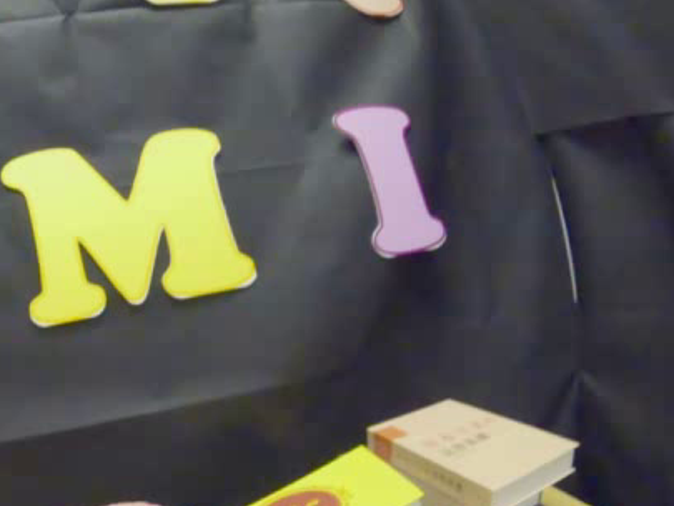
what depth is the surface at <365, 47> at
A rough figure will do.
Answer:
0.96 m
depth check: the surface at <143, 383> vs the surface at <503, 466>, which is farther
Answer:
the surface at <143, 383>
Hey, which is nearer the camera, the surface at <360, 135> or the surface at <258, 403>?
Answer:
the surface at <258, 403>
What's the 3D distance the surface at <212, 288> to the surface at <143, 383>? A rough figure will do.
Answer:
0.19 m
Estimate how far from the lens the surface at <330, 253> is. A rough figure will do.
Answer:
0.86 m
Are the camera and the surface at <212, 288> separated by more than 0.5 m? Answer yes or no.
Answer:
yes
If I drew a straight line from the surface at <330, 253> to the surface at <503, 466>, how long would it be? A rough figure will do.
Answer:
0.46 m
